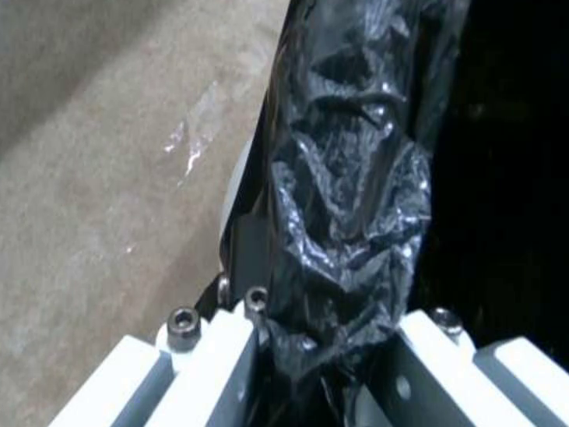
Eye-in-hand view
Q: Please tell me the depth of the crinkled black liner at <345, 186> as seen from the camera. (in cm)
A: That's 9.0 cm.
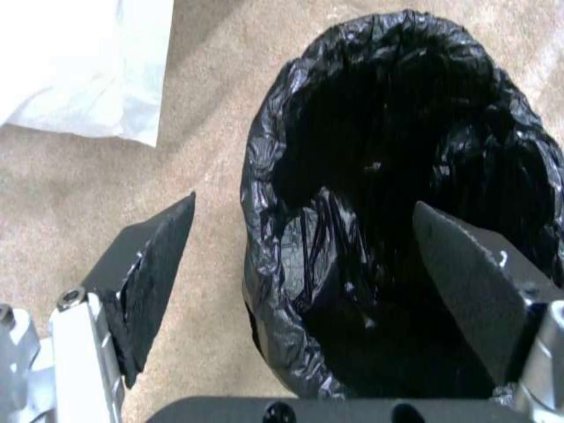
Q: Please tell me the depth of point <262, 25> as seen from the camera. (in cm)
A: That's 54.7 cm.
